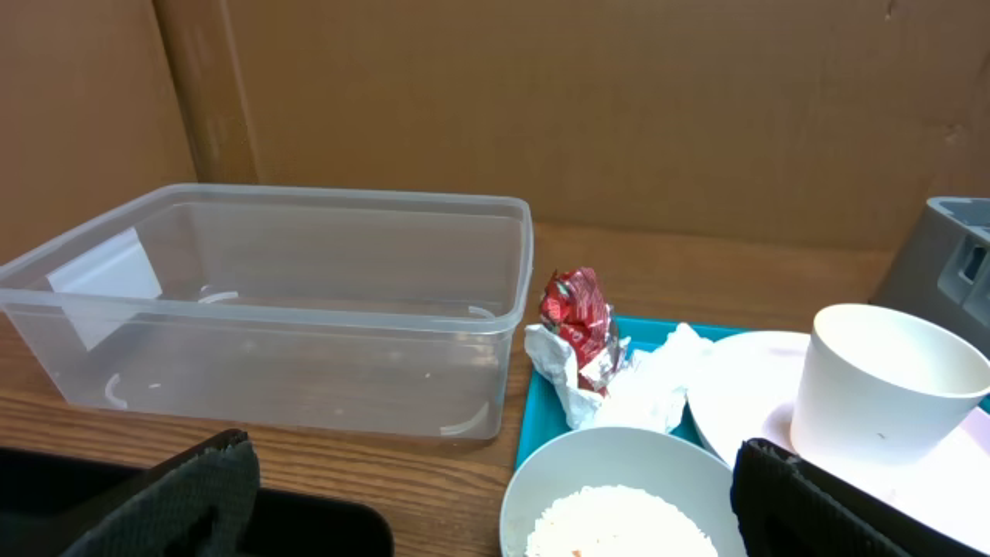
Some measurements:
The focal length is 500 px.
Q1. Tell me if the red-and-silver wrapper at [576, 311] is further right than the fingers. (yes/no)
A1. Yes.

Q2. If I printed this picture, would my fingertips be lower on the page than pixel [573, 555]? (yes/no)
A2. No.

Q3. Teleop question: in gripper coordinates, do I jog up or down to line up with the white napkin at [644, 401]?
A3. Down.

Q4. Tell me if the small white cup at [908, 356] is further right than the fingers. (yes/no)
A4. Yes.

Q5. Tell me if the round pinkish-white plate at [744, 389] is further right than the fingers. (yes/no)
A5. Yes.

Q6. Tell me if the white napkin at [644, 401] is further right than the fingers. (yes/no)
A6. Yes.

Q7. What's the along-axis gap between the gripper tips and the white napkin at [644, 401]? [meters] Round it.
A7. 0.17 m.

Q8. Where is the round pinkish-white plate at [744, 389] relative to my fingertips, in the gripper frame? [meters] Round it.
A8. 0.17 m right / 0.15 m down / 0.21 m forward.

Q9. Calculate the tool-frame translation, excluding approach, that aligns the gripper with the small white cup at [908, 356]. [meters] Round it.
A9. 0.23 m right / 0.09 m down.

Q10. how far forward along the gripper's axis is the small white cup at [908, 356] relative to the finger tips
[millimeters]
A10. 161 mm.

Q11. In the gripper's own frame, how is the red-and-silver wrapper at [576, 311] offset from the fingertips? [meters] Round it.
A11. 0.06 m right / 0.11 m down / 0.24 m forward.

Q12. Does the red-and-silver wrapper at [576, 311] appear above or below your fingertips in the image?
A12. Above.

